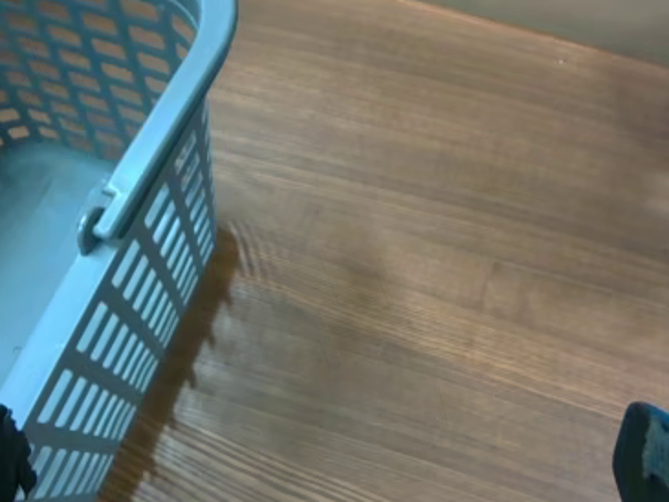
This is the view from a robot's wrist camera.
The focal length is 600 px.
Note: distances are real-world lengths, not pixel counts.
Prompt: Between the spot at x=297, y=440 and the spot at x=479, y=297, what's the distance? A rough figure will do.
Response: 8 inches.

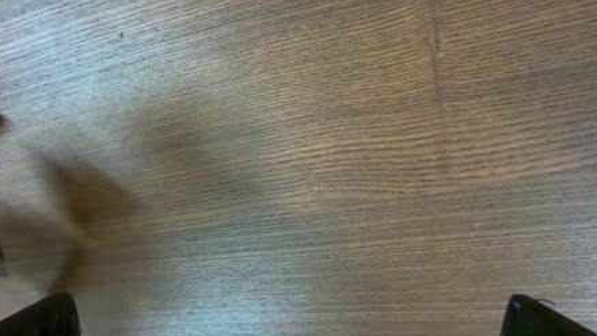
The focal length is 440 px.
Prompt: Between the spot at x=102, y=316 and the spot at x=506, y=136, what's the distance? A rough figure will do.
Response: 12 inches.

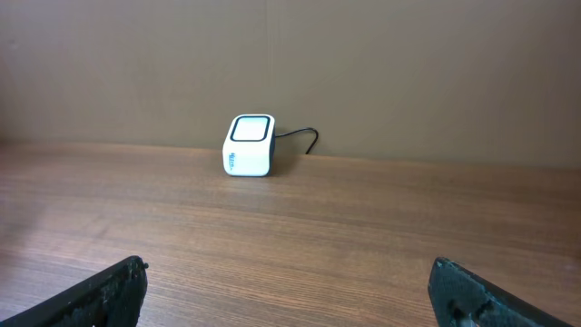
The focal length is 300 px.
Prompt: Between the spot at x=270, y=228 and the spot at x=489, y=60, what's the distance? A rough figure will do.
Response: 19 inches.

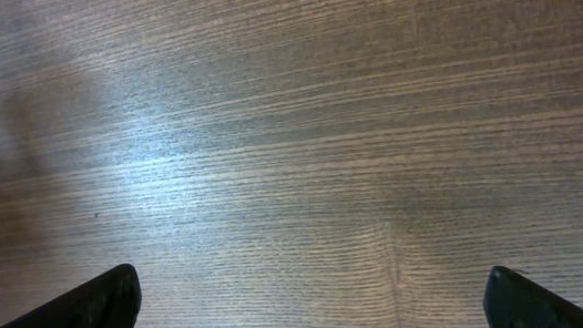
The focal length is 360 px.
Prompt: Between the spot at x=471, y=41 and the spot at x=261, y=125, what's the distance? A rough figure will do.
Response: 4 inches.

